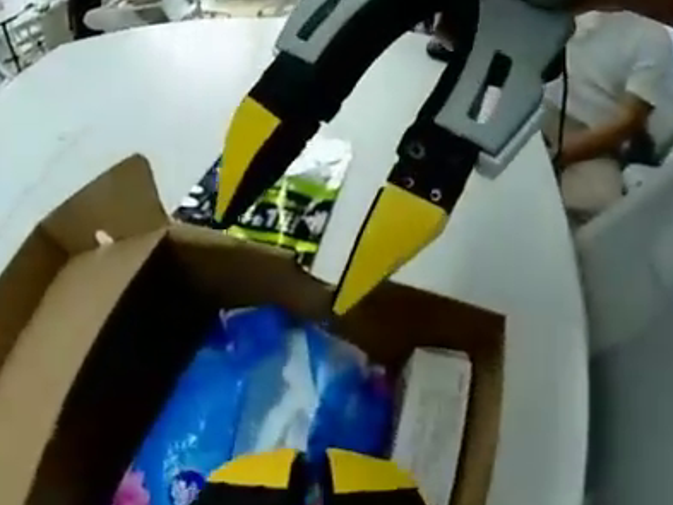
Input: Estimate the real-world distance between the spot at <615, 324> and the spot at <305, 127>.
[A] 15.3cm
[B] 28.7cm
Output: B
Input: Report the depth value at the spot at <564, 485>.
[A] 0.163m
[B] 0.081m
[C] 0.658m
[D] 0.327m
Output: A
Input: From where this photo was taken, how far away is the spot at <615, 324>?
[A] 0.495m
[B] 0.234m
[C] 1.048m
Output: B
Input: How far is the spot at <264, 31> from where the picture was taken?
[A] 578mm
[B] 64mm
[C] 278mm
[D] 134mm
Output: A
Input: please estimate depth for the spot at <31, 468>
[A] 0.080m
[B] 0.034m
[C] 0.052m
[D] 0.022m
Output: A
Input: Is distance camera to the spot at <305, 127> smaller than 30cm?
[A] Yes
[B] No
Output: A
